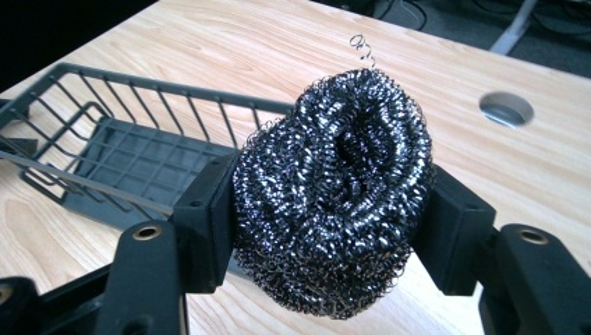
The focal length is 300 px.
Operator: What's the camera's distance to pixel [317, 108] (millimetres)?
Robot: 79 millimetres
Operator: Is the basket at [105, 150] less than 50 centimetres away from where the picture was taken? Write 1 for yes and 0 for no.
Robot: 1
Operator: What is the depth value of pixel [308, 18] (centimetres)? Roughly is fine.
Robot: 44 centimetres
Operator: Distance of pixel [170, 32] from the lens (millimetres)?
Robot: 455 millimetres
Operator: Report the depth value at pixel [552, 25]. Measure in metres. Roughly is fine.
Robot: 1.38 metres
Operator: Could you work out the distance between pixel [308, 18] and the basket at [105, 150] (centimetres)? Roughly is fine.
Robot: 32 centimetres
